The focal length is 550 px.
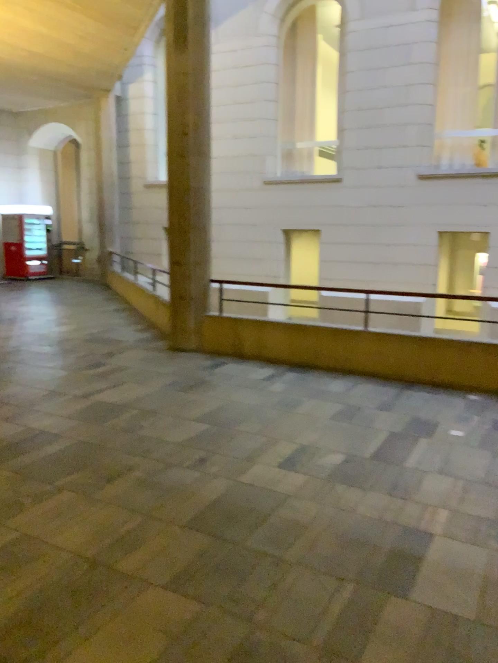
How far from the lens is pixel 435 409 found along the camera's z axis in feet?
16.0

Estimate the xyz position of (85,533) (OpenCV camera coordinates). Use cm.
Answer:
(-82, 106, 280)

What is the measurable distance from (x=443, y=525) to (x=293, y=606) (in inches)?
42.1

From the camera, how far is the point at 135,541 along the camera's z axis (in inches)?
108

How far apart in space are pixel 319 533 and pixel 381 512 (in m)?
0.43

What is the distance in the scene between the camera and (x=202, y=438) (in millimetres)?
4105

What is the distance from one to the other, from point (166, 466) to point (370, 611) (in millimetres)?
1707

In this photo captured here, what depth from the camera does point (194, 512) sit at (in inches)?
119

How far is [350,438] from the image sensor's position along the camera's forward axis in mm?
4164

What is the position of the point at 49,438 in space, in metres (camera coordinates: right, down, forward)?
(-1.44, 0.82, 4.02)

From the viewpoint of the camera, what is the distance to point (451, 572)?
2.53m

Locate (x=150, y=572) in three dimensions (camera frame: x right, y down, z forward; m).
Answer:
(-0.44, 1.12, 2.50)

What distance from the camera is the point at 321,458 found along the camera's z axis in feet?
12.4

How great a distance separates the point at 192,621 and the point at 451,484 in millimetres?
1923

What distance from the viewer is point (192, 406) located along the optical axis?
189 inches

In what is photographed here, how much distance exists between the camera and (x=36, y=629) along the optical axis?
214 cm
